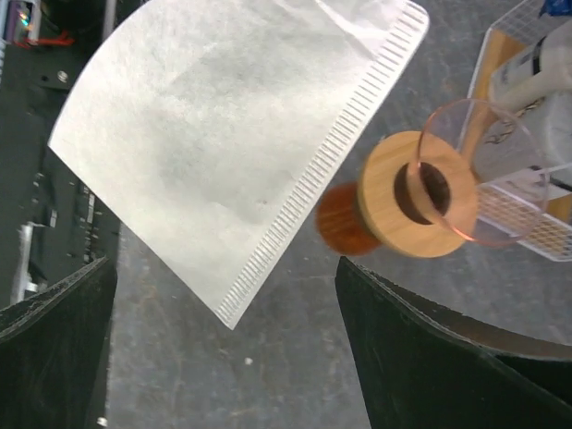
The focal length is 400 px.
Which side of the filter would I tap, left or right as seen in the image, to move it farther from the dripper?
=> right
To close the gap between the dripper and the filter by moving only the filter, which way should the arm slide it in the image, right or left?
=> right
